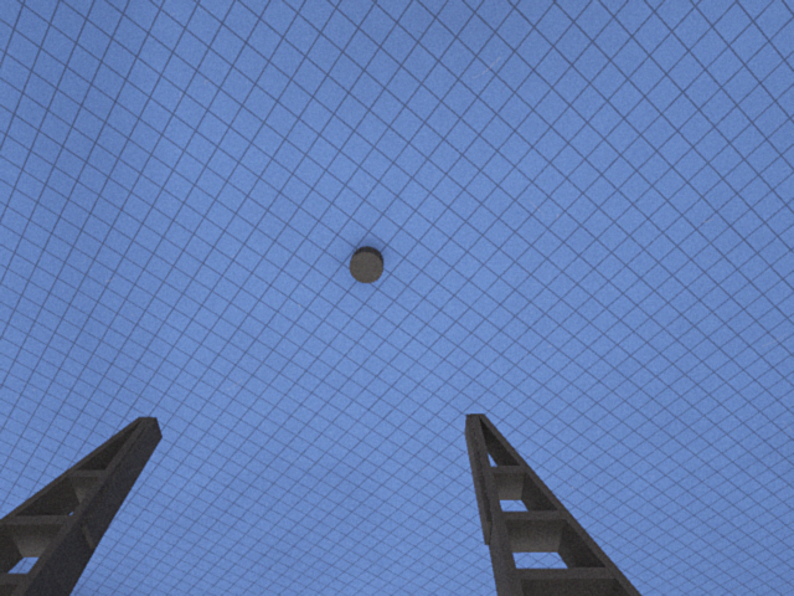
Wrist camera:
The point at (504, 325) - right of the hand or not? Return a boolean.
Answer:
True
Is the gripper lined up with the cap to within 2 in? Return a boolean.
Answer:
True
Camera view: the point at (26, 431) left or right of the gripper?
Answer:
left
